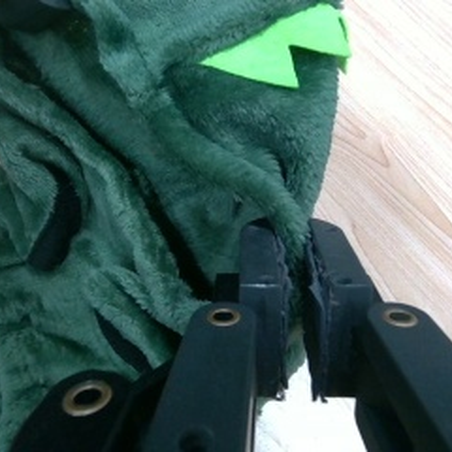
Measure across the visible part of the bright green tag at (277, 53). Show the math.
Actual span ≈ 1.5 cm
Endpoints: (268, 28), (291, 88)
Span in pixels = sqrt((291 - 268)^2 + (88 - 28)^2) = 64 px
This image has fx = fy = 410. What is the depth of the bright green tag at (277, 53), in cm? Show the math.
Distance from the camera = focal length * actual span / span in pixels = 410 * 1.5 / 64 = 9.6 cm
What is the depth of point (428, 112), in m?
0.293
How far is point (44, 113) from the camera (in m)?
0.123
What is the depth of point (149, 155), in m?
0.119
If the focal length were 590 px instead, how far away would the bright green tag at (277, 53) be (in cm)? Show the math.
Distance from the camera = focal length * actual span / span in pixels = 590 * 1.5 / 64 = 13.8 cm
